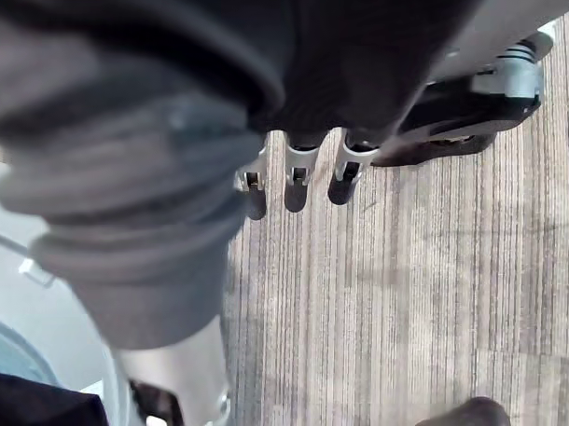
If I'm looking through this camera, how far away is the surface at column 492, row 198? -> I'd say 44.5 cm.
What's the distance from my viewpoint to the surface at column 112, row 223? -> I'd say 4.4 cm.
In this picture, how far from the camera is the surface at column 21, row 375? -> The camera is 22.8 cm from the surface at column 21, row 375.
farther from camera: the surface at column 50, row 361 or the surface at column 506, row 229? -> The surface at column 506, row 229 lies farther out.
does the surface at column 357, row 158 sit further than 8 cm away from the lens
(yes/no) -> Yes.
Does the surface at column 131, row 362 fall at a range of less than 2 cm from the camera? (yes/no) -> No.
